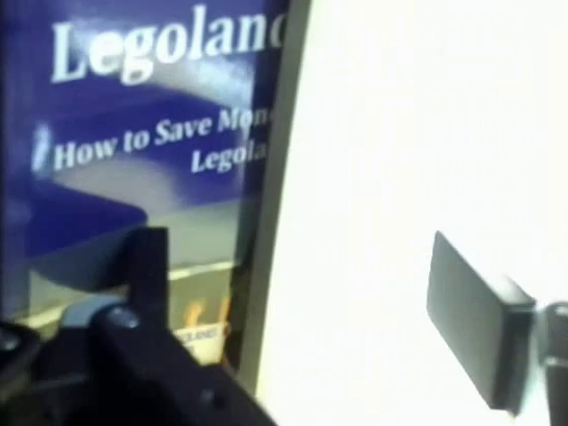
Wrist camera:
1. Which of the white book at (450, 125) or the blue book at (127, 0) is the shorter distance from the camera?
It looks like the blue book is nearer.
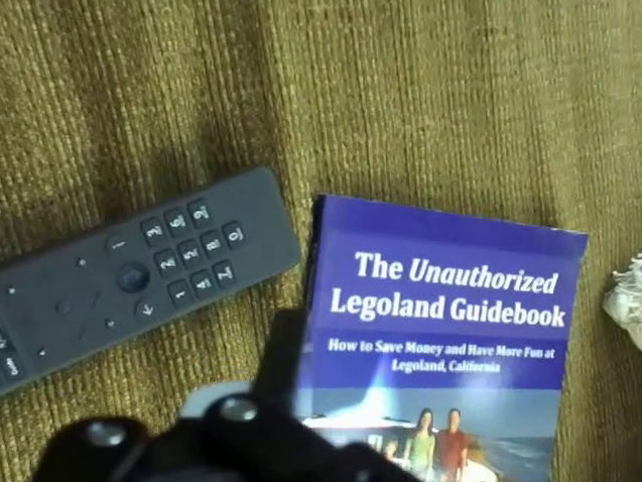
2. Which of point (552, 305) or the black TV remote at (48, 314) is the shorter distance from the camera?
It looks like the black TV remote at (48, 314) is nearer.
